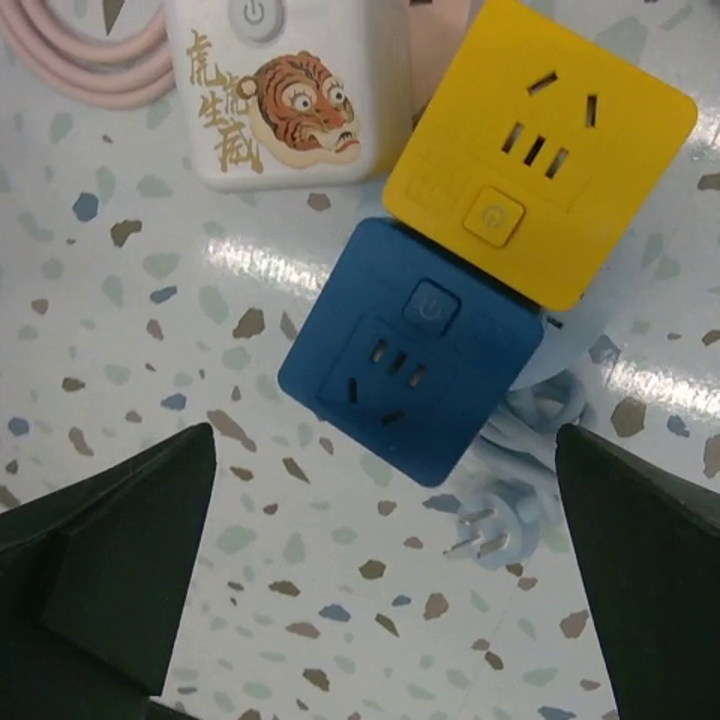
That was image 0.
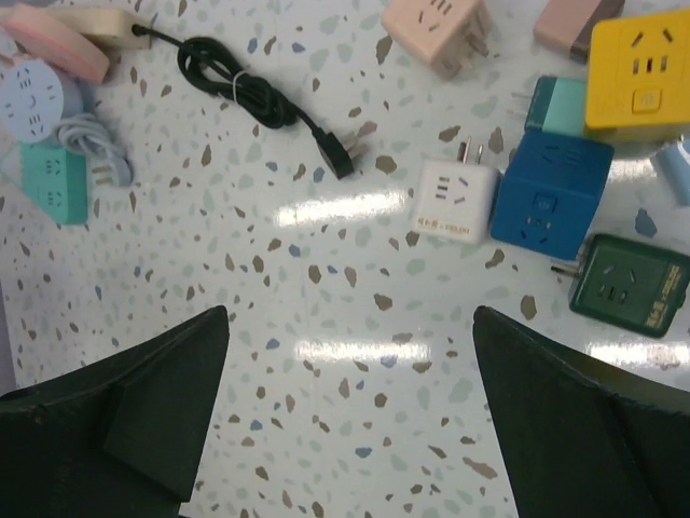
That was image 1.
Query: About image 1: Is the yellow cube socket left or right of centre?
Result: right
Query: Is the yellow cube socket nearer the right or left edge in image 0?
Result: right
